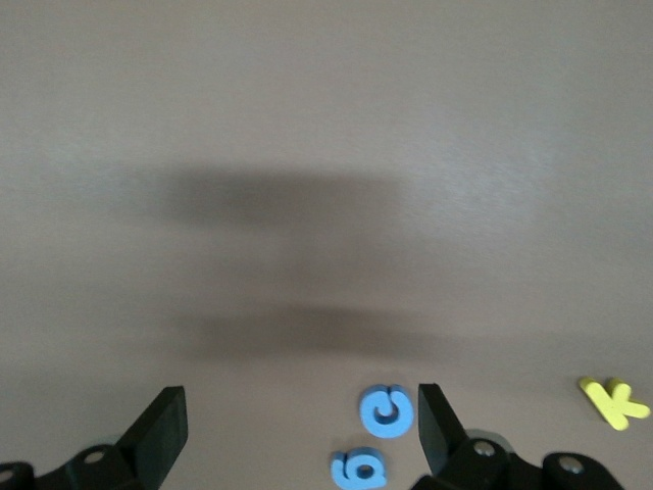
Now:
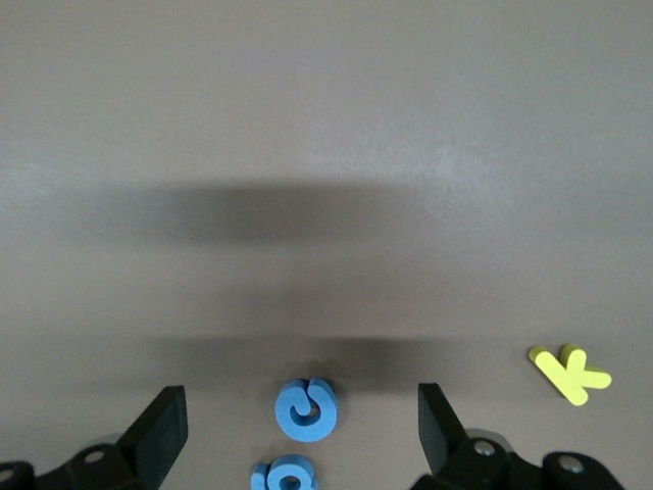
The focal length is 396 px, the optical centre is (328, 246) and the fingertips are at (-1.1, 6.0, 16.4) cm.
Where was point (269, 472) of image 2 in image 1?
[348, 460]
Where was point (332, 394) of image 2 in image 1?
[410, 399]
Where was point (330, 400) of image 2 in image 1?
[408, 405]
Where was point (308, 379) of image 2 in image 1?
[389, 385]
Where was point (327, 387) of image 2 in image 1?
[406, 393]
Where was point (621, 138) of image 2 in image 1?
out of view
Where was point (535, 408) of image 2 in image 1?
[580, 429]
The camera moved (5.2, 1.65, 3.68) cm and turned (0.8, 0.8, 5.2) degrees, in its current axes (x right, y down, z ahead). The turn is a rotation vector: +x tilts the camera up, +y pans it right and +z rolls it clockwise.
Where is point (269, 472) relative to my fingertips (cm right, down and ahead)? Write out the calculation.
Match in image 1: (348, 460)
Lens distortion: small
With the camera's turn undone = (348, 460) rotated by (-0.8, -0.8, -5.2) degrees = (362, 465)
Disparity in x = 362 - 269 = 93 px
Pixels from centre = 362 - 328 = 34 px
Depth = (focal length × move right - pixels from centre × move ahead) / disparity = (396 × 5.2 - 34 × 3.68) / 93 = (2059.2 - 125.12) / 93 = 1934.08 / 93 = 20.8 cm
Right of the camera = (x - centre x) × depth / focal length = (269 - 328) × 20.8 / 396 = -3.1 cm
Down from the camera = (y - centre y) × depth / focal length = (472 - 246) × 20.8 / 396 = 11.9 cm
Offset = (right, down, depth) - fingertips = (-3.1, 11.9, 20.8) - (-1.1, 6.0, 16.4) = (-2.0, 5.9, 4.4) cm
Between the fingers? no
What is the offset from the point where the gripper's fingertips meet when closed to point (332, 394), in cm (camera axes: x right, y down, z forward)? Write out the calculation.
Match in image 1: (410, 399)
Lens distortion: small
With the camera's turn undone = (410, 399) rotated by (-0.8, -0.8, -5.2) degrees = (418, 397)
Disparity in x = 418 - 332 = 86 px
Pixels from centre = 418 - 328 = 90 px
Depth = (focal length × move right - pixels from centre × move ahead) / disparity = (396 × 5.2 - 90 × 3.68) / 86 = (2059.2 - 331.2) / 86 = 1728 / 86 = 20.1 cm
Right of the camera = (x - centre x) × depth / focal length = (332 - 328) × 20.1 / 396 = 0.2 cm
Down from the camera = (y - centre y) × depth / focal length = (394 - 246) × 20.1 / 396 = 7.5 cm
Offset = (right, down, depth) - fingertips = (0.2, 7.5, 20.1) - (-1.1, 6.0, 16.4) = (1.3, 1.5, 3.7) cm
Between the fingers? no
